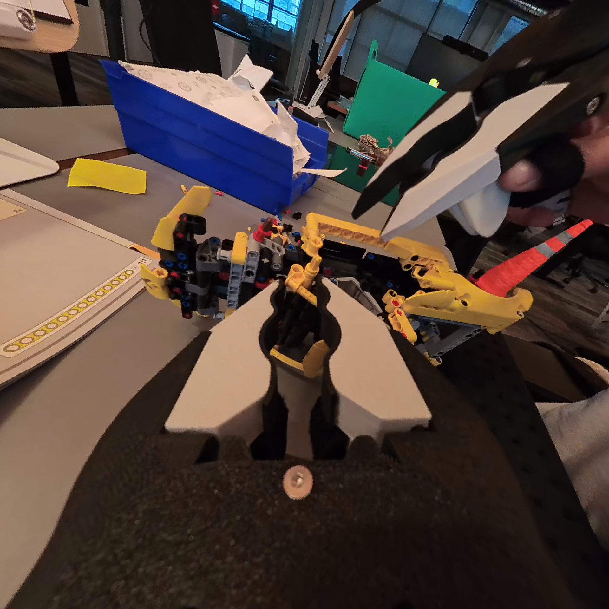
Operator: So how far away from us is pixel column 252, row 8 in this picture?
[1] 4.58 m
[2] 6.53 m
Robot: [1]
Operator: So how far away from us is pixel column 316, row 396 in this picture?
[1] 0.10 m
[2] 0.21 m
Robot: [2]
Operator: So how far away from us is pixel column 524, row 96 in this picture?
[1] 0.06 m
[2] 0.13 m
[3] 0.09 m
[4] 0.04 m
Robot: [2]
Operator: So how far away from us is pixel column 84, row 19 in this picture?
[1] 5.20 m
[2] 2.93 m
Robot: [2]
